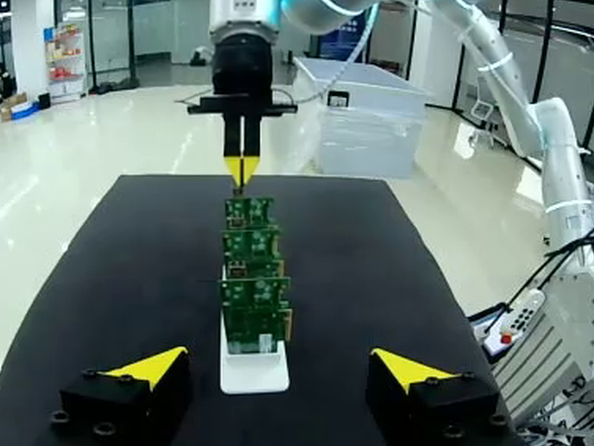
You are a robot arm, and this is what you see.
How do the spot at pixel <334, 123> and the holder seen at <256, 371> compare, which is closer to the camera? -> Looking at the spot at pixel <334, 123> and the holder seen at <256, 371>, what sits nearer the lens is the holder seen at <256, 371>.
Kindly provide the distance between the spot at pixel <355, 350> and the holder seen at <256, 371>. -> A straight line from the spot at pixel <355, 350> to the holder seen at <256, 371> would be 0.13 m long.
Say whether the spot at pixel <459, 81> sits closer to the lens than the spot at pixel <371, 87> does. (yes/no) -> no
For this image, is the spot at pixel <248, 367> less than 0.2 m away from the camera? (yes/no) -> no
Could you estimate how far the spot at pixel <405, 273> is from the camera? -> The photo places the spot at pixel <405, 273> at a depth of 0.55 m.
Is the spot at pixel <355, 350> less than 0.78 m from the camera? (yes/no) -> yes
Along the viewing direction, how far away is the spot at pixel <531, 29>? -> In camera coordinates, the spot at pixel <531, 29> has a depth of 3.20 m.
